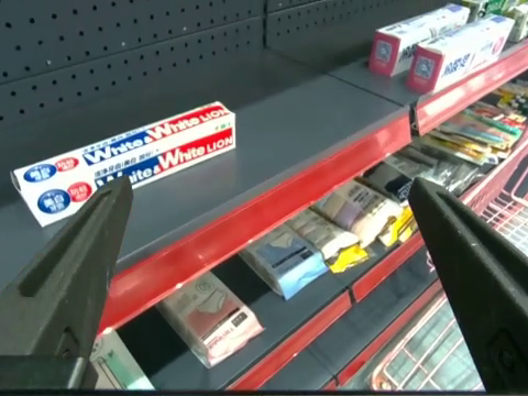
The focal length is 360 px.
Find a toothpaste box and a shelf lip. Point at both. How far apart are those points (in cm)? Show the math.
Toothpaste box: pixel (160, 149), depth ≈ 32.6 cm
Shelf lip: pixel (142, 284), depth ≈ 27.9 cm
Difference across the image ≈ 11.3 cm
Depth difference = 32.6 − 27.9 = 4.7 cm
Distance = √(difference across the image² + depth difference²) = √(11.3² + 4.7²) = 12.2 cm
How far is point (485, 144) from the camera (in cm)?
100.7
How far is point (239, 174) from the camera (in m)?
0.34
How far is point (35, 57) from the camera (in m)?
0.42
